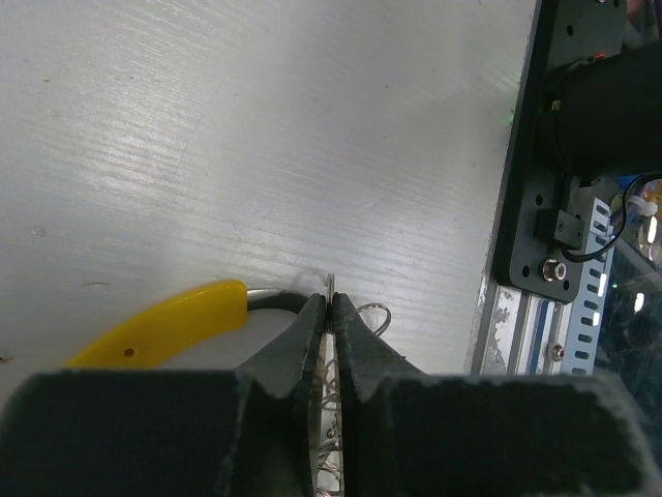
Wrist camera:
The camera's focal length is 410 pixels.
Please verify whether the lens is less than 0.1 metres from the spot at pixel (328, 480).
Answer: No.
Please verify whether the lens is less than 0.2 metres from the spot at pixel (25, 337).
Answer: Yes.
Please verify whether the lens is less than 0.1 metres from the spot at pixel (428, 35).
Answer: No.
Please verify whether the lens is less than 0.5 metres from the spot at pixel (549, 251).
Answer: Yes.
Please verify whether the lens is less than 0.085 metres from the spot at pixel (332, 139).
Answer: No.
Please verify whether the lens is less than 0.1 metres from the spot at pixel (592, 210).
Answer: No.
